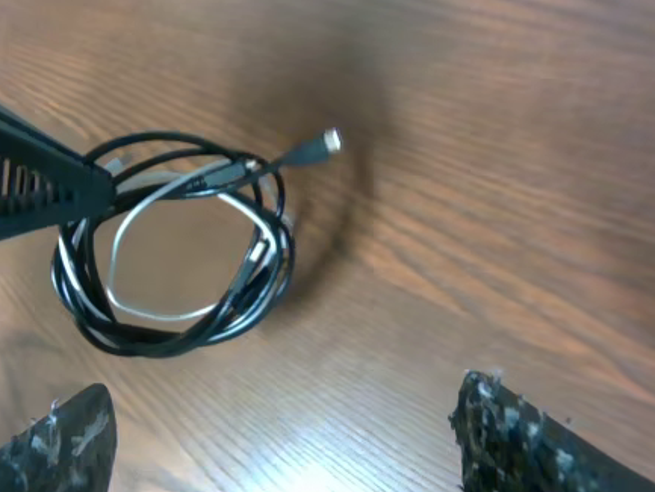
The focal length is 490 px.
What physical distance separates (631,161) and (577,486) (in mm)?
284

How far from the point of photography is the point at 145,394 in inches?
14.40

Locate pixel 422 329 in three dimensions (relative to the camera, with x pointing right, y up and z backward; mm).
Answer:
(57, -51, -310)

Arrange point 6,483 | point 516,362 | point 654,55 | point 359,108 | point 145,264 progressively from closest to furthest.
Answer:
point 6,483, point 516,362, point 654,55, point 359,108, point 145,264

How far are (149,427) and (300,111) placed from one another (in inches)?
10.72

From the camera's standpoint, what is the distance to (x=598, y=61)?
0.323 metres

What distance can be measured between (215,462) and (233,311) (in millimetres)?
137

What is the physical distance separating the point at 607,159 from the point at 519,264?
0.257ft

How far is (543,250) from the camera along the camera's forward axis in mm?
300

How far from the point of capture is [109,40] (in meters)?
0.521

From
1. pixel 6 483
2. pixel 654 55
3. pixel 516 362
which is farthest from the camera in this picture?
pixel 654 55

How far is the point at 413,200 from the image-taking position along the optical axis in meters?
0.337

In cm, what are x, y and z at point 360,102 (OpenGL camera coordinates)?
(2.4, 10.8, -37.6)

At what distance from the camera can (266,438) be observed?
322mm

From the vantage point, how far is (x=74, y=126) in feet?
1.628

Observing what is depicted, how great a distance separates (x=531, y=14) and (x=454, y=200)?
141 millimetres

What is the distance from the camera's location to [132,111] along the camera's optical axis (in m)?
0.469

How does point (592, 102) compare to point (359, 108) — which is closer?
point (592, 102)

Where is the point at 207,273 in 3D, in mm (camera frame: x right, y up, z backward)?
(-95, -21, -379)

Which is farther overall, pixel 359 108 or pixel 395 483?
pixel 359 108

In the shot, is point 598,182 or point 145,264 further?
point 145,264

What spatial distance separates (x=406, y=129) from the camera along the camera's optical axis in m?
0.356
